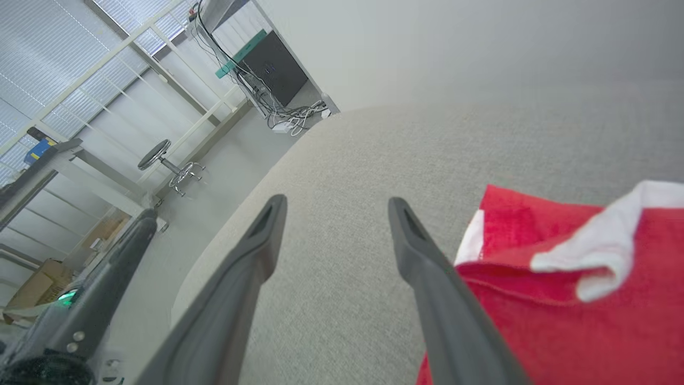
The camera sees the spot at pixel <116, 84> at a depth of 7 ft.
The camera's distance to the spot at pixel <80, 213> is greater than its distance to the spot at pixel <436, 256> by 7 ft.
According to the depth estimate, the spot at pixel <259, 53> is 6 ft from the camera.
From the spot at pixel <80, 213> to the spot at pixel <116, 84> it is 4 ft.
